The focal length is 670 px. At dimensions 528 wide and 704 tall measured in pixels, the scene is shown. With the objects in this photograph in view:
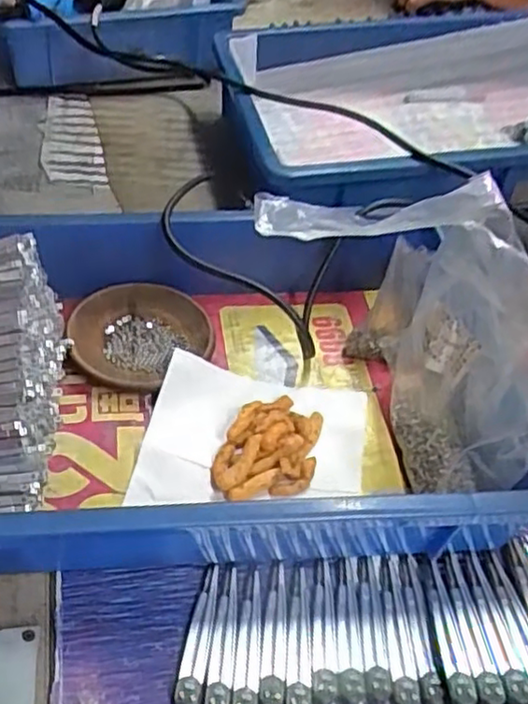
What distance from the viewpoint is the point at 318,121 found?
782 mm

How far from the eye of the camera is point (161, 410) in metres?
0.48

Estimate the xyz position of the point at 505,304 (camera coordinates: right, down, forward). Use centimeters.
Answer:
(13.2, -2.2, 41.0)

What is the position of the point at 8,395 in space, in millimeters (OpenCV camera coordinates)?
(-167, 29, 422)

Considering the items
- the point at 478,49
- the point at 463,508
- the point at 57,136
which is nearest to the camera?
the point at 463,508

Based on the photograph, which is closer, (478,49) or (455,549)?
(455,549)

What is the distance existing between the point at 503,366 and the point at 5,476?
1.009 feet

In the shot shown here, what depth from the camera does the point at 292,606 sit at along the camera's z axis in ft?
1.30

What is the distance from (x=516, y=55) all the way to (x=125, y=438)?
66.2cm

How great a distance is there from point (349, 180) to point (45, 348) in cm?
31.0

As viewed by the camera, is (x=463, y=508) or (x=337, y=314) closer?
(x=463, y=508)

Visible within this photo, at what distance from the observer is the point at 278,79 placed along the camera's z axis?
2.677ft

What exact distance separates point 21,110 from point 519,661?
73.1 centimetres

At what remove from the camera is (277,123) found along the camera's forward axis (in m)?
0.80

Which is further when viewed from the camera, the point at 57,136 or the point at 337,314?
the point at 57,136

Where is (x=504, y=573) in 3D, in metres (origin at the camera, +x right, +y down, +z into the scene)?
(0.147, 0.140, 0.425)

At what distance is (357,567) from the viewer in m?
0.42

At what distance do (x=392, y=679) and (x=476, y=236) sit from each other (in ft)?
0.84

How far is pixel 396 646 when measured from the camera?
38.4 cm

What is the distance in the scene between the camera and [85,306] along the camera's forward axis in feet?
1.76

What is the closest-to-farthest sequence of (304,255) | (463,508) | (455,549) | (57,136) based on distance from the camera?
1. (463,508)
2. (455,549)
3. (304,255)
4. (57,136)

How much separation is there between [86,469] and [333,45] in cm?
56.6

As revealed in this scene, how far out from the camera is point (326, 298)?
60.0cm
